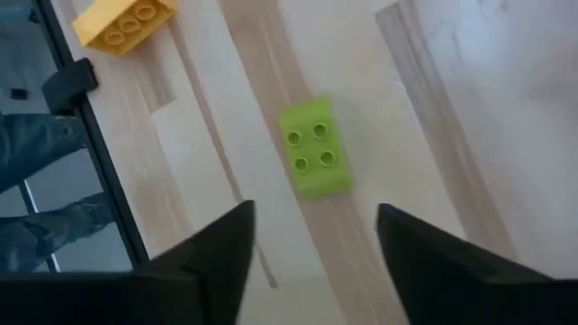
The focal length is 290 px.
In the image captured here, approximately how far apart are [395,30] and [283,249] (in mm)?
159

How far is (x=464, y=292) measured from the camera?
61 mm

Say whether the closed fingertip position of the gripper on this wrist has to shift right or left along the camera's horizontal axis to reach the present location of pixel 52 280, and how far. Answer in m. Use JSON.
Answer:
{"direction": "left", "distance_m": 0.038}

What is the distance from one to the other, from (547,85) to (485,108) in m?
0.03

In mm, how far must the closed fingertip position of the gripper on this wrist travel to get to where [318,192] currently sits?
71

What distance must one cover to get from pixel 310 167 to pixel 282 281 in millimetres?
91

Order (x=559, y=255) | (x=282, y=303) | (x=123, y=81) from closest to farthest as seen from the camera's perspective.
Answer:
(x=559, y=255)
(x=282, y=303)
(x=123, y=81)

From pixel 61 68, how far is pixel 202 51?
0.14 m

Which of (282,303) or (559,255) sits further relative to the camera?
(282,303)

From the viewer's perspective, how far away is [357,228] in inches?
7.46

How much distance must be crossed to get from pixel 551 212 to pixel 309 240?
0.452ft

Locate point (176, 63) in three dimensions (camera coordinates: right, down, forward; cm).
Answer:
(-8.4, -7.5, 21.9)

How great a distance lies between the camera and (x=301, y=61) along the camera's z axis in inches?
7.50

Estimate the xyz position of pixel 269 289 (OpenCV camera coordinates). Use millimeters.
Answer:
(-14, 91, 212)

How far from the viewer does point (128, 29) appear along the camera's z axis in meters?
0.21

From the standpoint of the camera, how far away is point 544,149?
6.13 inches

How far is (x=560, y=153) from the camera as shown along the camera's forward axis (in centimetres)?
15.4

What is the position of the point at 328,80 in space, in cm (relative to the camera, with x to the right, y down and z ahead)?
(2.5, -5.3, 18.7)

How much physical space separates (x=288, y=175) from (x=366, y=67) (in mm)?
85

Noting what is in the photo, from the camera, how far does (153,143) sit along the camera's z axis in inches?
9.12

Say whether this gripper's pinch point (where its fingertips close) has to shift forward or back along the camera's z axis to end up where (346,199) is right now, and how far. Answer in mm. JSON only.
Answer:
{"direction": "forward", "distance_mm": 81}

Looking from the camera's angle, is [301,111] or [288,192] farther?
[288,192]

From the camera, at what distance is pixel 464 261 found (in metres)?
0.06

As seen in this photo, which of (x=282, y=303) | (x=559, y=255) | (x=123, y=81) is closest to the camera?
(x=559, y=255)

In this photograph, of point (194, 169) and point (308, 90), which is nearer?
point (308, 90)

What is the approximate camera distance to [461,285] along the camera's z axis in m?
0.06

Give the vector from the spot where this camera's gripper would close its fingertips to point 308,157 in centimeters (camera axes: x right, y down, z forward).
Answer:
(0.1, -2.2, 6.3)
